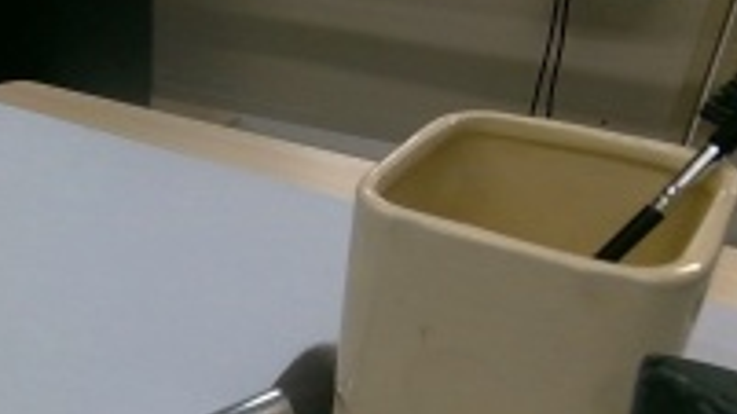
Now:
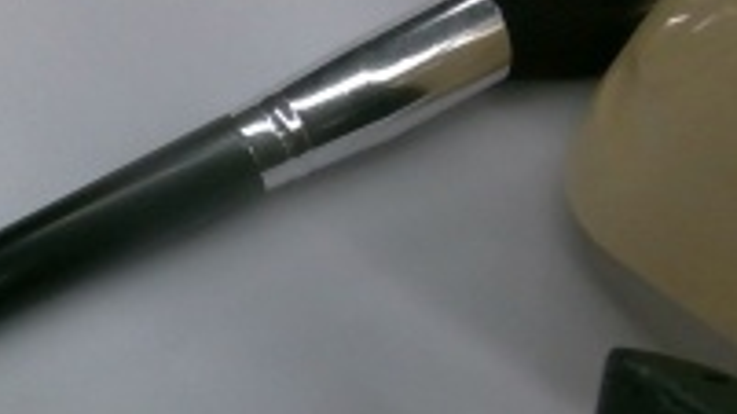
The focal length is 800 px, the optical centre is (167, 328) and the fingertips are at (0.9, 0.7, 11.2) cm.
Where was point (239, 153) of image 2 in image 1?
out of view
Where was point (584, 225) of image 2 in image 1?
out of view
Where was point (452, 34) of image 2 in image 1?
[263, 409]
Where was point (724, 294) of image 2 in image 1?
out of view
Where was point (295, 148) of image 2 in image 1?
out of view
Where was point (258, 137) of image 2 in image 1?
out of view
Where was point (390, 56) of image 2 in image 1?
out of view
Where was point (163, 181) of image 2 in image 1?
out of view
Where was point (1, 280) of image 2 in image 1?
out of view
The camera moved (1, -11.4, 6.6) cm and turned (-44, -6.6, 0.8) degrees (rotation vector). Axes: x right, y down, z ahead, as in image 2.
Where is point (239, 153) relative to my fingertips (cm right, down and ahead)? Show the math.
Same point in image 1: out of view, so can't triangulate
Depth by eye ≈ 14.7 cm
Right of the camera = (x − centre x) × depth ÷ focal length = (239 − 167) × 14.7 ÷ 800 = 1.3 cm
Down from the camera = (y − centre y) × depth ÷ focal length = (153 − 328) × 14.7 ÷ 800 = -3.2 cm
From the fingertips = (right, down, depth) − fingertips = (1.3, -3.2, 14.7) − (0.9, 0.7, 11.2) = (0.4, -3.9, 3.5) cm
Would closing now pinch that exact spot? no
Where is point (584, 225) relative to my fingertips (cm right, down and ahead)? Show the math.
Same point in image 1: out of view, so can't triangulate
Depth by eye ≈ 14.3 cm
Right of the camera = (x − centre x) × depth ÷ focal length = (584 − 167) × 14.3 ÷ 800 = 7.5 cm
Down from the camera = (y − centre y) × depth ÷ focal length = (225 − 328) × 14.3 ÷ 800 = -1.8 cm
From the fingertips = (right, down, depth) − fingertips = (7.5, -1.8, 14.3) − (0.9, 0.7, 11.2) = (6.6, -2.5, 3.1) cm
Would closing now pinch that exact spot? no
